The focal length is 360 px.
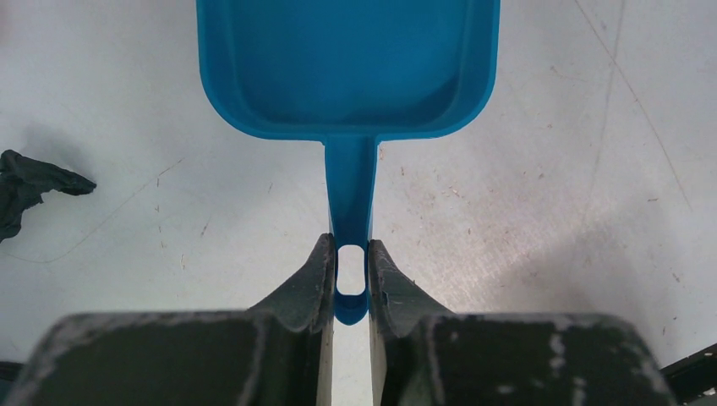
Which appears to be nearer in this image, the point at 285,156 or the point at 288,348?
the point at 288,348

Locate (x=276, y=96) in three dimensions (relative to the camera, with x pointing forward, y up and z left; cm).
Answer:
(15.3, 4.5, 3.6)

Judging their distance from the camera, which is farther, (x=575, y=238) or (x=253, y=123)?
(x=575, y=238)

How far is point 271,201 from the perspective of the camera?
259 mm

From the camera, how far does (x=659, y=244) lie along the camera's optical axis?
0.807 ft

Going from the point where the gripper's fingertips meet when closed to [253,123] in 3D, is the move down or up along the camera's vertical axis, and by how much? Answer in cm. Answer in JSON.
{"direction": "up", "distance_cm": 5.1}

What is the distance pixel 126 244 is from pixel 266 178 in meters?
0.121

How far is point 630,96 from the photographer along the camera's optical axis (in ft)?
0.765

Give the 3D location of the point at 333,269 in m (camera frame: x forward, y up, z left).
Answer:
(0.113, -0.020, 0.008)

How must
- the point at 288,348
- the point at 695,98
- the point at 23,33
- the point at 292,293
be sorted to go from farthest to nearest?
the point at 23,33 > the point at 695,98 > the point at 292,293 > the point at 288,348

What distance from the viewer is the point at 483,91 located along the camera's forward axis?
14.5cm

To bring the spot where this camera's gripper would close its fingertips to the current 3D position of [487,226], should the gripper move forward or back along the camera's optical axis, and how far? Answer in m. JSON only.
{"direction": "forward", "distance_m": 0.102}

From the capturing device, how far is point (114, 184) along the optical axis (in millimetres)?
265

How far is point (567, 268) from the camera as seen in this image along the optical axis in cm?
25.2

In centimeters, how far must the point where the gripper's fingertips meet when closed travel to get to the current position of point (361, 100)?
6.3

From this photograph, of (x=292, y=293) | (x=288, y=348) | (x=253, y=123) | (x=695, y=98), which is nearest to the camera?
(x=288, y=348)

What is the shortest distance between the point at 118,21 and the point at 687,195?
0.402 meters

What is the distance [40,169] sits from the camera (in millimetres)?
241

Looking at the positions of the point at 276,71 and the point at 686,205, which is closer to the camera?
the point at 276,71

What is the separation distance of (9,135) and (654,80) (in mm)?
448

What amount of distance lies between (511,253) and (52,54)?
0.350 meters

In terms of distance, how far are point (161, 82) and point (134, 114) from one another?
3.1 cm

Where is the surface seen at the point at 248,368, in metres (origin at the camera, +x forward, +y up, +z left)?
(0.036, -0.016, 0.011)

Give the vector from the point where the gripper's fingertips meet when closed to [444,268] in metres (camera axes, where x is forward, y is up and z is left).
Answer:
(0.109, -0.028, -0.061)

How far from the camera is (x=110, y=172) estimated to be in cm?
26.3

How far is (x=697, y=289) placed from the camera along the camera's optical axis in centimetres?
24.9

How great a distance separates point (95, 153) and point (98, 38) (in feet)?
0.262
